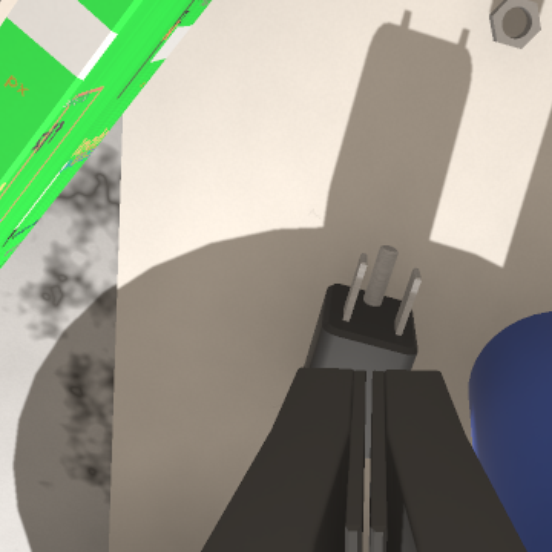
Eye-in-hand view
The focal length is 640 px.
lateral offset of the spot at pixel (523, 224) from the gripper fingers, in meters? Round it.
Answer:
Right 0.04 m.
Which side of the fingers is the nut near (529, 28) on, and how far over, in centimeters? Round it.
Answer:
Right 3 cm.
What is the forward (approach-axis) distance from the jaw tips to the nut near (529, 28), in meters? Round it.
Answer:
0.06 m.
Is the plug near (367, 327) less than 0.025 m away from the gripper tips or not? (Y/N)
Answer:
N.
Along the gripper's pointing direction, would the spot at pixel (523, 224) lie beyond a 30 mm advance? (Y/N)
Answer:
Y.
